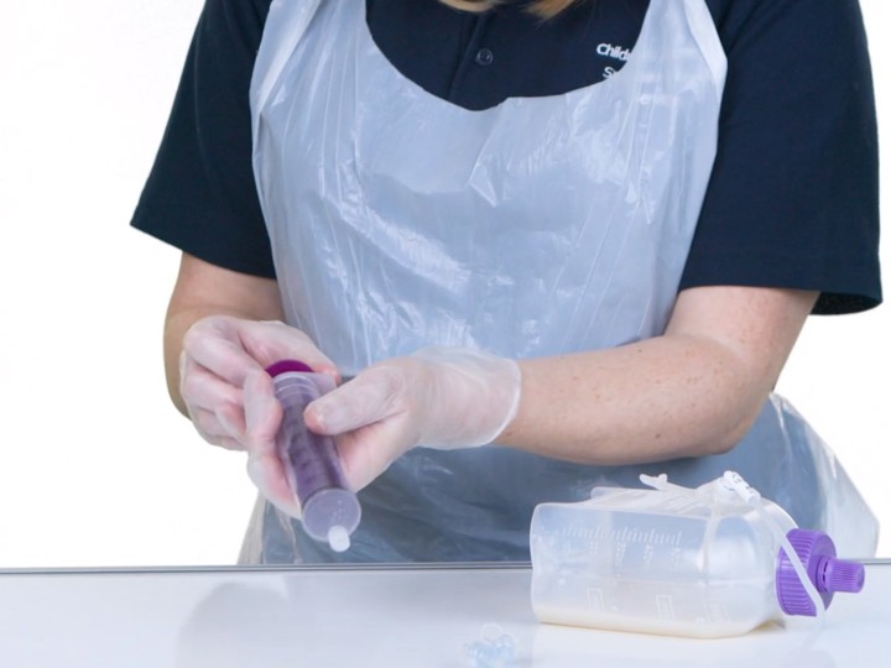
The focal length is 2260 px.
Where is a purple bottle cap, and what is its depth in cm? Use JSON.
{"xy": [816, 572], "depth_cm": 120.0}
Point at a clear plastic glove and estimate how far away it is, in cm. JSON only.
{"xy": [417, 407], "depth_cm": 129.8}
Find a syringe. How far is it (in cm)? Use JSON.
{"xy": [313, 457], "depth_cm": 120.0}
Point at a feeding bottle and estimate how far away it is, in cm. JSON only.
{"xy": [681, 560], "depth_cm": 120.4}
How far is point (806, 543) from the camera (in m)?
1.208
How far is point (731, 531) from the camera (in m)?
1.198
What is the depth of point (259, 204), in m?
1.639
